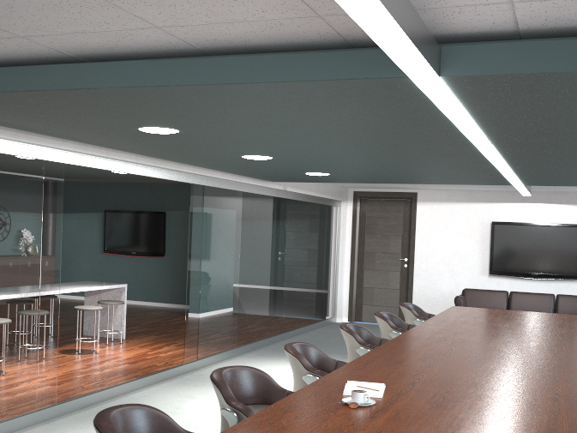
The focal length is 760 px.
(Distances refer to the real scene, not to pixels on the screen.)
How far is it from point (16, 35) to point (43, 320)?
2.81m

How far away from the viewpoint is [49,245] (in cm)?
543

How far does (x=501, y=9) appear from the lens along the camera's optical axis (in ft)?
8.32

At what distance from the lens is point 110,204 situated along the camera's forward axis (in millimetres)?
14035

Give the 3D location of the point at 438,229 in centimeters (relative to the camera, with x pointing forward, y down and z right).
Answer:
(1197, 21, 234)

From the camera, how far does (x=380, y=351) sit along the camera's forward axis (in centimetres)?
479

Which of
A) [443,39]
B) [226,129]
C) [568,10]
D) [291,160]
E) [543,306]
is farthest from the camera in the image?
[543,306]

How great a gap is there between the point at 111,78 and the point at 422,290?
933 cm

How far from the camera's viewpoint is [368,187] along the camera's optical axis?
1207cm

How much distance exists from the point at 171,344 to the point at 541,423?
264 inches

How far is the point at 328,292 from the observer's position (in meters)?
12.0

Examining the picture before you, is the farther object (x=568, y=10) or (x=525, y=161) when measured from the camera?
(x=525, y=161)

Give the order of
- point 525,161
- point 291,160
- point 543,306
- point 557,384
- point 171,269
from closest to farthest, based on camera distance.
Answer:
point 557,384, point 525,161, point 291,160, point 543,306, point 171,269

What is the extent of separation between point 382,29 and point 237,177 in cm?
619

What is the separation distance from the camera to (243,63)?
3106 millimetres

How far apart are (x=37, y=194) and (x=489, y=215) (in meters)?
8.04

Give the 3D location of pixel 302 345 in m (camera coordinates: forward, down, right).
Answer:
(4.67, 0.80, 0.08)

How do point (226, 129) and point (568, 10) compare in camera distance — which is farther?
point (226, 129)

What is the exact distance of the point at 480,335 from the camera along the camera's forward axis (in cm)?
583

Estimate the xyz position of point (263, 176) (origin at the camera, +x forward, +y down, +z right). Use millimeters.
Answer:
(8265, -435, -271)

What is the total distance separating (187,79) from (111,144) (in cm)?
257

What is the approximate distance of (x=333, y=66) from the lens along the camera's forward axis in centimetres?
297

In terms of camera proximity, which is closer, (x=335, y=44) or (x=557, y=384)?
(x=335, y=44)
